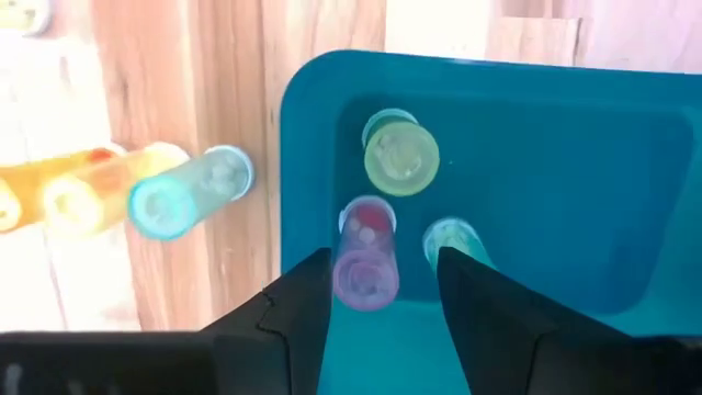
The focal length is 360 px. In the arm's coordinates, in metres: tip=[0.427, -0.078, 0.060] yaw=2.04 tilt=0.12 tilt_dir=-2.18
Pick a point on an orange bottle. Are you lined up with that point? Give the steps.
Orange bottle: at (25, 179)
Where the gripper would land: (386, 253)
Gap right in the image: about -0.126 m
Gap up in the image: about 0.020 m
Image right, in the arm's axes = (cos(yaw), sin(yaw)) = (cos(2.04), sin(2.04)) = (-0.452, 0.892)
Image up, in the arm's axes = (-sin(yaw), cos(yaw)) = (-0.892, -0.452)
Move = gap right * image right + gap up * image up = -0.126 * (-0.452, 0.892) + 0.020 * (-0.892, -0.452) = (0.039, -0.121) m
New position = tip + move = (0.427, -0.078) + (0.039, -0.121) = (0.466, -0.199) m
Length of the move = sqrt(0.039^2 + (-0.121)^2) = 0.127 m
Lined up (within 0.02 m)? 0.127 >= 0.02, so no
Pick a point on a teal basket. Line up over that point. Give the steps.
Teal basket: at (568, 177)
Where the gripper would land: (386, 253)
Gap right in the image: about 0.087 m
Gap up in the image: about 0.013 m
Image right, in the arm's axes = (cos(yaw), sin(yaw)) = (cos(2.04), sin(2.04)) = (-0.452, 0.892)
Image up, in the arm's axes = (-sin(yaw), cos(yaw)) = (-0.892, -0.452)
Move = gap right * image right + gap up * image up = 0.087 * (-0.452, 0.892) + 0.013 * (-0.892, -0.452) = (-0.051, 0.072) m
New position = tip + move = (0.427, -0.078) + (-0.051, 0.072) = (0.376, -0.006) m
Length of the move = sqrt((-0.051)^2 + 0.072^2) = 0.088 m
Already lined up (within 0.02 m)? 0.088 >= 0.02, so no
